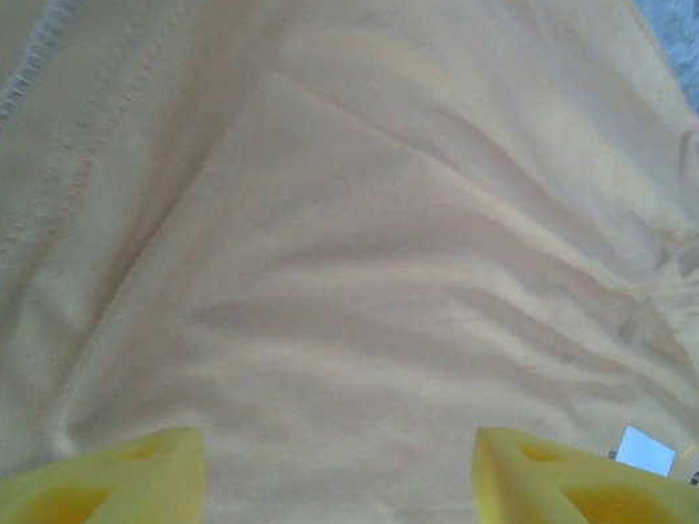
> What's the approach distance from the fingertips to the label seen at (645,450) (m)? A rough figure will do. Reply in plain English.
Ignoring sideways offset, the label seen at (645,450) is ahead of the fingertips along the tool axis by 0.14 m.
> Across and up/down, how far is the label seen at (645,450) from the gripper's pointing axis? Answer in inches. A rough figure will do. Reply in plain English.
The in-plane displacement from the gripper axis to the label seen at (645,450) amounts to 6 in to the right and 5 in down.
